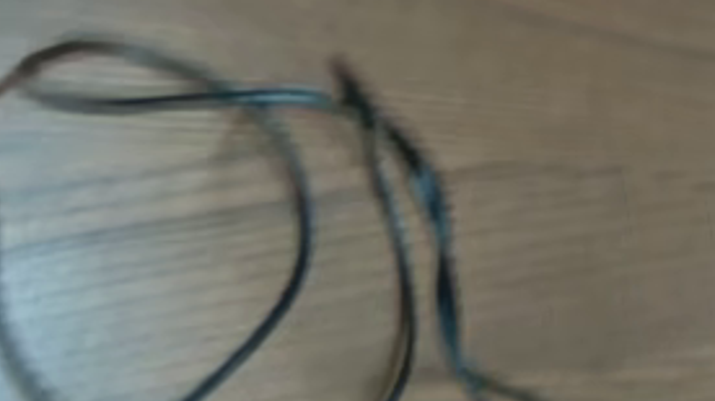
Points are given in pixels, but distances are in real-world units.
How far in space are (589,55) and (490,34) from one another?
84 millimetres

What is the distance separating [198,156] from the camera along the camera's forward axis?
0.370m

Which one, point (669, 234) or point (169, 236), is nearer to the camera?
point (169, 236)

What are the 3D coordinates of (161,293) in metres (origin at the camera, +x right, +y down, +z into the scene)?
(-0.082, 0.039, 0.345)

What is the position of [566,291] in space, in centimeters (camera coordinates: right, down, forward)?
(11.8, 5.3, 49.0)

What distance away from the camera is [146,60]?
36.7 cm

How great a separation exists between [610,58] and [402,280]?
0.235 meters

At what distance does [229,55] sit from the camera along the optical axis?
0.392 metres

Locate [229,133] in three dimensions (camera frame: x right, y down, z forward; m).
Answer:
(-0.058, -0.030, 0.382)

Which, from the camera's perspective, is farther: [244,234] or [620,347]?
[620,347]

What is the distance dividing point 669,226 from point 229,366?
1.086ft

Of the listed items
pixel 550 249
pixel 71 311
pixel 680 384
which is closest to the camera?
pixel 71 311

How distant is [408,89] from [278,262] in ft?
0.418

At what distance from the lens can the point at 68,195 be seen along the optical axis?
33.2 cm

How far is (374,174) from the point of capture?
42.7 cm

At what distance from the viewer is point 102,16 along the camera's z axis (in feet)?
1.180

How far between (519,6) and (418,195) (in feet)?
0.495

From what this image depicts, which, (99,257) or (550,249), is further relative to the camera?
(550,249)

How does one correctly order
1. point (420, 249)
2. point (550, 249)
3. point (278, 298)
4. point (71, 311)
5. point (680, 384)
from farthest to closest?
1. point (680, 384)
2. point (550, 249)
3. point (420, 249)
4. point (278, 298)
5. point (71, 311)

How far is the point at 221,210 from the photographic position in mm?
371

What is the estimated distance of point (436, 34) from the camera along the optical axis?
1.554 feet

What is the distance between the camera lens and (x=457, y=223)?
45.1cm

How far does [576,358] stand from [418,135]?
0.158m
